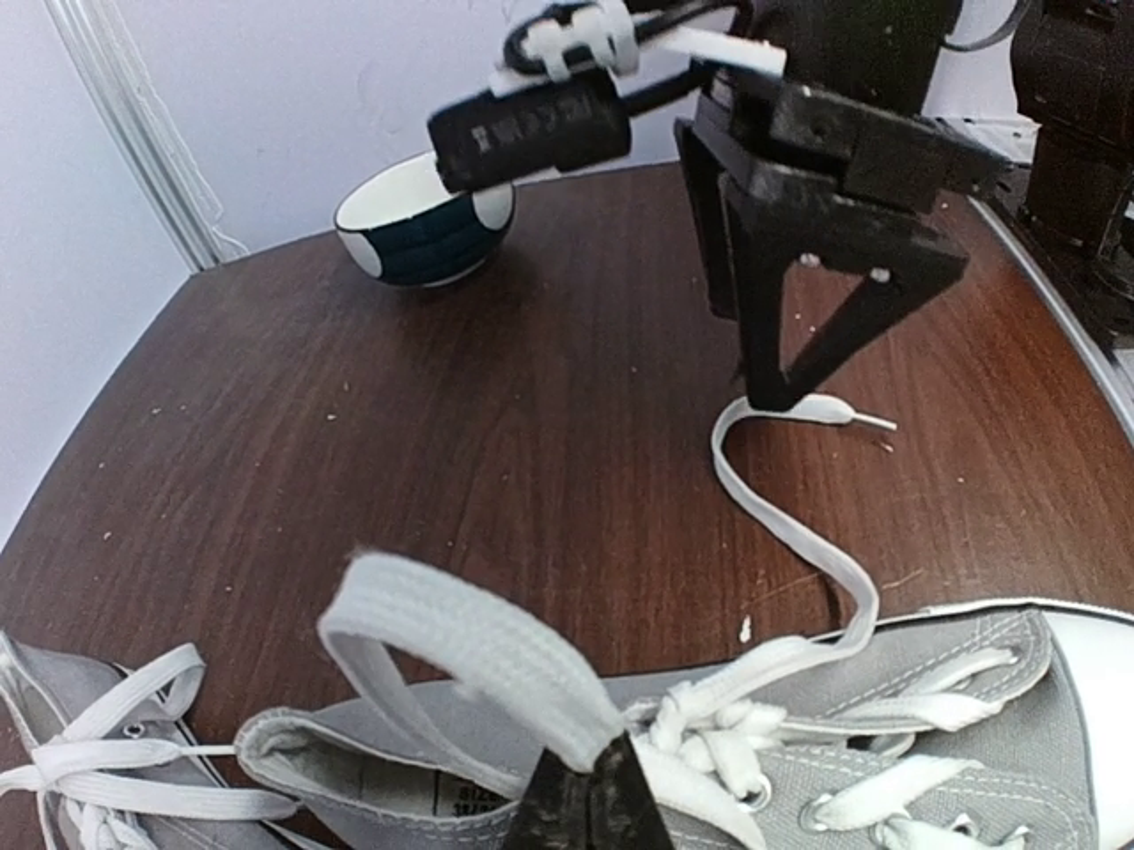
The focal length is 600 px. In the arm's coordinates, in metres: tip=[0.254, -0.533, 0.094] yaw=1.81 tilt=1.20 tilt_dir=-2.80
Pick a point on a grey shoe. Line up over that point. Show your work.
Grey shoe: at (119, 778)
Where the gripper would land: (653, 813)
Gap right in the picture ≈ -0.138 m
Gap up in the picture ≈ -0.018 m (measured in the arm's xy plane; from this camera angle, the point appears above the landing spot)
Picture right, in the arm's axes = (cos(yaw), sin(yaw)) = (cos(1.81), sin(1.81)) = (-0.237, 0.972)
Picture up, in the arm's axes = (-sin(yaw), cos(yaw)) = (-0.972, -0.237)
Move = gap right × picture right + gap up × picture up = -0.138 × (-0.237, 0.972) + (-0.018) × (-0.972, -0.237) = (0.050, -0.130) m
New position = tip + move = (0.254, -0.533) + (0.050, -0.130) = (0.304, -0.663) m
Distance to move = √(0.050² + (-0.130)²) = 0.139 m
Already lined up (within 0.02 m)? 0.139 ≥ 0.02, so no
